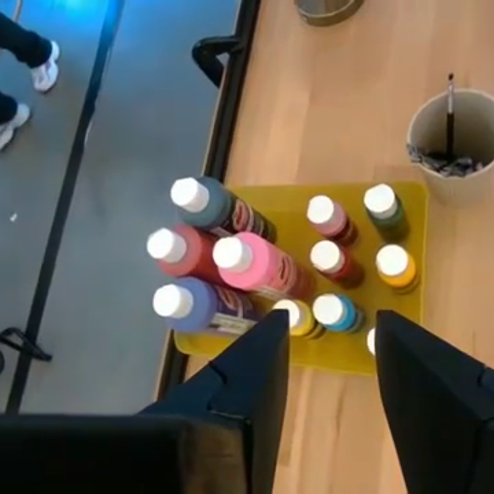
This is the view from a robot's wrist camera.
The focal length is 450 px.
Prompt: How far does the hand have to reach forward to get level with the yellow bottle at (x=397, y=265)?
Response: ~25.3 cm.

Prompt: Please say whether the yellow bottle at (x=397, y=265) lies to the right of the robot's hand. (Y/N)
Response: Y.

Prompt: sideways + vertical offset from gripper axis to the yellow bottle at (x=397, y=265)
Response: Right 8.0 cm, down 8.4 cm.

